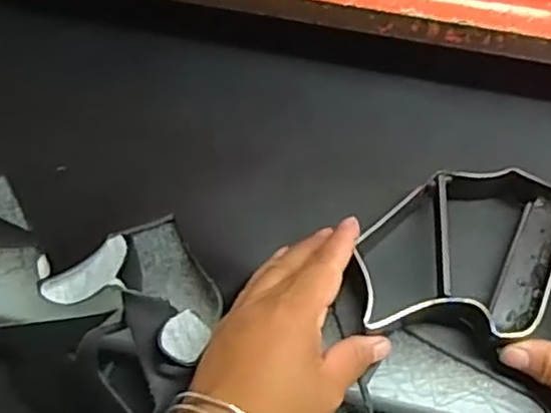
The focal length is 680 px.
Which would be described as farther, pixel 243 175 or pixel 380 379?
pixel 243 175

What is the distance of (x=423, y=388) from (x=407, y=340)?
0.030 metres

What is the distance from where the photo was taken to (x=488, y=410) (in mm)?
389

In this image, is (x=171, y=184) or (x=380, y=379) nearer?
(x=380, y=379)

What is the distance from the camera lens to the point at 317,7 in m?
0.450

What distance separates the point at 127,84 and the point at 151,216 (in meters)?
0.107

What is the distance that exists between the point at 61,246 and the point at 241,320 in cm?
13.8

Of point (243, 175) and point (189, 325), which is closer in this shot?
point (189, 325)

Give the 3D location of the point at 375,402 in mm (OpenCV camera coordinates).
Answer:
(58, 114, 391)

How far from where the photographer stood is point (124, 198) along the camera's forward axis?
0.445m

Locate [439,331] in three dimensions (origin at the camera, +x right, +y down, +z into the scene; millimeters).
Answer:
(100, 77, 413)

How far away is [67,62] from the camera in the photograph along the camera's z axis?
499mm

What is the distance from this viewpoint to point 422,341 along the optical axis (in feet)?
1.342

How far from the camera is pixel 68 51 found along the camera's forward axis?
50.2 cm

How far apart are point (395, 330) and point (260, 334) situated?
0.342ft

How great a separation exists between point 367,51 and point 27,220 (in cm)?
27.1

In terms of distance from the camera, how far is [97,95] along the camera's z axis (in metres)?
0.487

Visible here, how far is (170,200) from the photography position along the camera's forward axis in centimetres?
44.4

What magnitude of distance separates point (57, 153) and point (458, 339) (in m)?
0.287

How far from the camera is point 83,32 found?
505 millimetres

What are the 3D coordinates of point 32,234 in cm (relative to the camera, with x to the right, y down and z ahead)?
(-15.4, 1.8, 43.8)
